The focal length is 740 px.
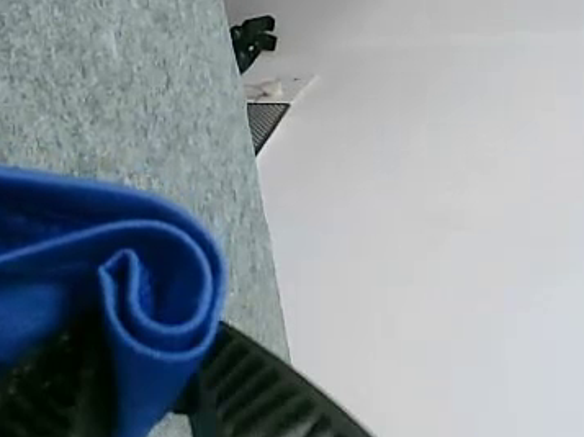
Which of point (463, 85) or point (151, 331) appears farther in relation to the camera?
point (463, 85)

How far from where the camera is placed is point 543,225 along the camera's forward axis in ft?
3.16

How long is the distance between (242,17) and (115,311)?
1790 millimetres

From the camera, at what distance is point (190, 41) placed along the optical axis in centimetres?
38.2

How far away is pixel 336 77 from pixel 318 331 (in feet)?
2.59

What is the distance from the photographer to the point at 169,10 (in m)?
0.36

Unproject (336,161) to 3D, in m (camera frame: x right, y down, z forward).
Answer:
(0.071, -0.094, 1.231)

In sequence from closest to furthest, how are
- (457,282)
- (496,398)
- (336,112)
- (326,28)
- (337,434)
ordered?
(337,434) < (496,398) < (457,282) < (336,112) < (326,28)

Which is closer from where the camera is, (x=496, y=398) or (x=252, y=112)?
(x=496, y=398)

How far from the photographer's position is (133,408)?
0.406 ft

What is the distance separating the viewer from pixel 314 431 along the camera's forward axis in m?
0.10

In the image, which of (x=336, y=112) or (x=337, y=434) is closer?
(x=337, y=434)

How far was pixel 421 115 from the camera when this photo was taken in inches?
51.20

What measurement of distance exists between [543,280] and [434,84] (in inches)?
24.07

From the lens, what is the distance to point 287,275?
98.6 cm

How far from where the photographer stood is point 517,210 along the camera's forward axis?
1.00 metres

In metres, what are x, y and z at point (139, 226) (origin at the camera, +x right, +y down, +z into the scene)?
(-0.025, 0.001, 0.122)

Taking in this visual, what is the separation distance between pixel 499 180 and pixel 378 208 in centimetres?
16.7

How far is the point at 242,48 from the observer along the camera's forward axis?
175.4cm

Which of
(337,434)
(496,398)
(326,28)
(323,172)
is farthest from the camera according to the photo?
(326,28)

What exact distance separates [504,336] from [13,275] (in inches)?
29.50

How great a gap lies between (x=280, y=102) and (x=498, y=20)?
1.503 ft

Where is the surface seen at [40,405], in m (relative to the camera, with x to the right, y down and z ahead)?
(-0.037, 0.027, 0.105)
